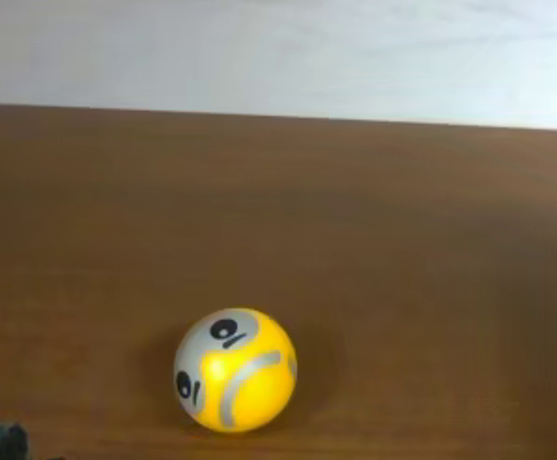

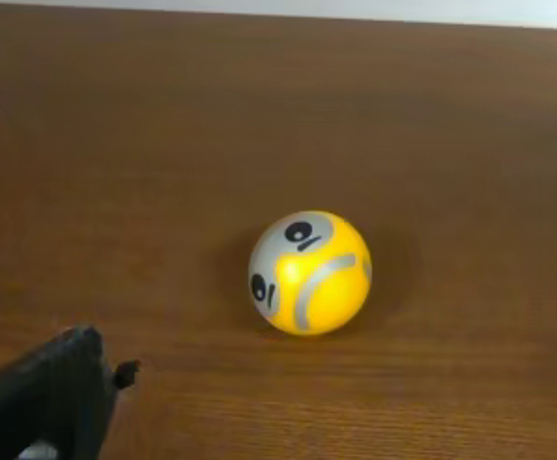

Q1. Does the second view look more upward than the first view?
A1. no

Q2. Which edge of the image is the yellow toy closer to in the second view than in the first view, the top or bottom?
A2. top

